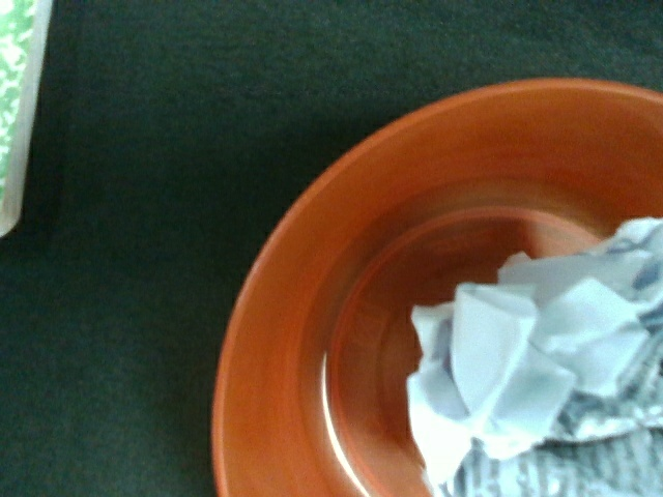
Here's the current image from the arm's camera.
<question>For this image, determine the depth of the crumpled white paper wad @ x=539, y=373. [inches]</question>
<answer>3.9 inches</answer>
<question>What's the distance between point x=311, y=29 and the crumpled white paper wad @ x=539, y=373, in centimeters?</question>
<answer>10.1 centimeters</answer>
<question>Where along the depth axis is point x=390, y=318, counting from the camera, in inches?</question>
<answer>6.1 inches</answer>
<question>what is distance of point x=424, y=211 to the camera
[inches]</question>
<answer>5.9 inches</answer>
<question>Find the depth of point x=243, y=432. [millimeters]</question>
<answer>117 millimeters</answer>
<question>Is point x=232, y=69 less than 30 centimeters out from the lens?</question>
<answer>yes</answer>
